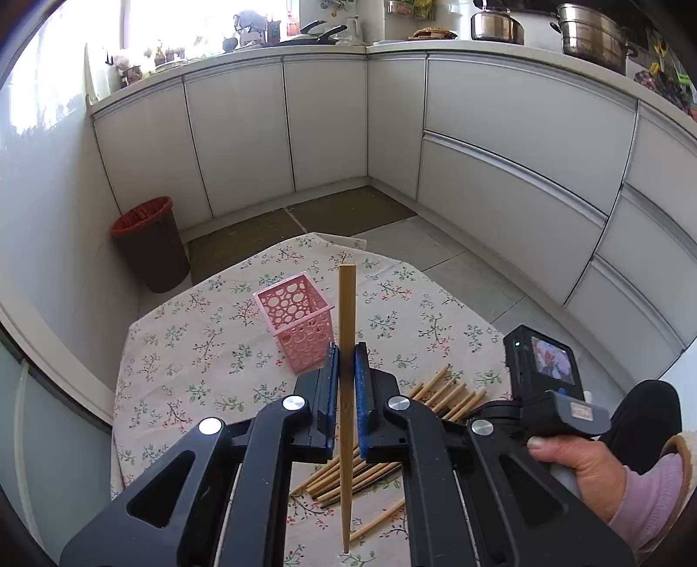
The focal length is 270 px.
the spot at pixel x=297, y=132 distance from lens: 103 centimeters.
camera range gap the spot at pixel x=408, y=219 over the tablecloth at x=183, y=349: 79 centimeters.
pixel of the single wooden chopstick: x=347, y=340
